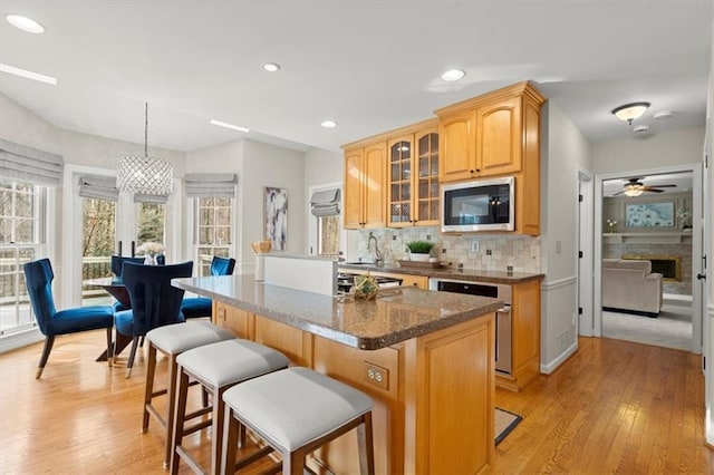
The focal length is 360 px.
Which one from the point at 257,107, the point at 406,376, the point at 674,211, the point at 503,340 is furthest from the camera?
the point at 674,211

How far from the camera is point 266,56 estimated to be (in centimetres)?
241

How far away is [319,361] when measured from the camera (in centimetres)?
170

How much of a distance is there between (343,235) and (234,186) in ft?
5.73

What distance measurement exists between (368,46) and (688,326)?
571 cm

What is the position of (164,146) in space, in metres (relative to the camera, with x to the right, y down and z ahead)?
(-2.89, -1.36, 5.40)

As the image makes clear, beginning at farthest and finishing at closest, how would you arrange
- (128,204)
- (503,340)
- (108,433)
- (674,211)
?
1. (674,211)
2. (128,204)
3. (503,340)
4. (108,433)

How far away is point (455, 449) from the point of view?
4.95 feet

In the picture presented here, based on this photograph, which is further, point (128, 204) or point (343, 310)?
point (128, 204)

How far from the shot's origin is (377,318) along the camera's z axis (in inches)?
52.4

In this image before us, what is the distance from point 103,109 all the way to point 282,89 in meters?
2.43

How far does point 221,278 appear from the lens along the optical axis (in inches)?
98.0

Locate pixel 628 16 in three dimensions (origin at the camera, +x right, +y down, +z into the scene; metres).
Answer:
(1.47, -1.20, 1.95)

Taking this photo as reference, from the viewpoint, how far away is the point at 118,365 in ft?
11.0

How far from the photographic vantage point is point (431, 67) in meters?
2.55

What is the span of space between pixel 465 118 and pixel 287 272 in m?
2.16

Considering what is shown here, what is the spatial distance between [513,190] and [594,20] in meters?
1.22

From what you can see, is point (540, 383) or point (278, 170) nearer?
point (540, 383)

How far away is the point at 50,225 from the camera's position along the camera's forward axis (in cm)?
436

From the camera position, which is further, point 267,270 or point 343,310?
point 267,270

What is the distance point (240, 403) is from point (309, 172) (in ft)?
16.4

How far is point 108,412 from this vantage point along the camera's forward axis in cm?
248

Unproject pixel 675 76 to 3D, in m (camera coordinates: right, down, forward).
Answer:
(2.37, -1.20, 2.69)
